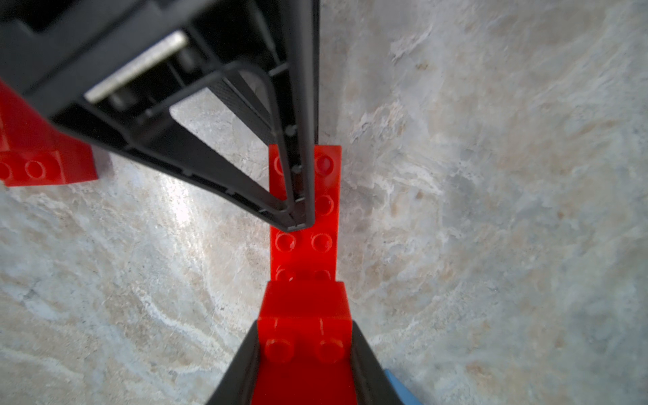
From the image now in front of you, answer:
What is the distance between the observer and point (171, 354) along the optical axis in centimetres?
16.1

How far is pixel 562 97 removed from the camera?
0.436 ft

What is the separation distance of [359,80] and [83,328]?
0.770 feet

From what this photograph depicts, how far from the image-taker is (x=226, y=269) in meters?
0.149

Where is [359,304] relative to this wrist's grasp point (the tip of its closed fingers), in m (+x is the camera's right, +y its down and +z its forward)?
(0.033, 0.015, 0.062)

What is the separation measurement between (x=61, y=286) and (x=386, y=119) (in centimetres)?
23.0

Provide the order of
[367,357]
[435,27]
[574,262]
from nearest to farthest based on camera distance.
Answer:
[367,357] → [435,27] → [574,262]

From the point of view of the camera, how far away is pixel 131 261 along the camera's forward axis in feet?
0.480

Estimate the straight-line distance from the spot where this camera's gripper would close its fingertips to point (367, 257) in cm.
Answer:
6.8

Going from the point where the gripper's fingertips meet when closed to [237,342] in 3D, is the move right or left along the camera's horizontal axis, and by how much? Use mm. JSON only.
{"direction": "left", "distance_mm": 52}

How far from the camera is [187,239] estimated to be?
0.473 ft

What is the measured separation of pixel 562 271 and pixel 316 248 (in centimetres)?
18.2

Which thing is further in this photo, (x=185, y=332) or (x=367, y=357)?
(x=185, y=332)

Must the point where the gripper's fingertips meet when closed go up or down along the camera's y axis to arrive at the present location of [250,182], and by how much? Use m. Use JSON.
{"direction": "up", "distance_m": 0.058}

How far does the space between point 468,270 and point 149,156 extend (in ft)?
0.611

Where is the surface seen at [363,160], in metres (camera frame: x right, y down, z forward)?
(0.032, -0.024, 0.137)

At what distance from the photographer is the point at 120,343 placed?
0.519 feet

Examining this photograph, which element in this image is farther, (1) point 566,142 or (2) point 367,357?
(1) point 566,142

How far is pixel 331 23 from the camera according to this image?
4.80 inches

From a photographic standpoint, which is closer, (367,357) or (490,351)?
(367,357)

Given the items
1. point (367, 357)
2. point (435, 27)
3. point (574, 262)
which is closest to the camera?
point (367, 357)

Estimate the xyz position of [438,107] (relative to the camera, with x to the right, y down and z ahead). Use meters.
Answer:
(0.074, -0.052, 0.132)

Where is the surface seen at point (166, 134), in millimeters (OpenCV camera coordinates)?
(-43, -19, 69)

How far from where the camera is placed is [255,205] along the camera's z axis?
92 millimetres

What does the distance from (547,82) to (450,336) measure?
0.534 ft

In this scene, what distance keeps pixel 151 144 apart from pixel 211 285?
0.111 metres

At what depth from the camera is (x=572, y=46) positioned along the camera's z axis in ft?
0.418
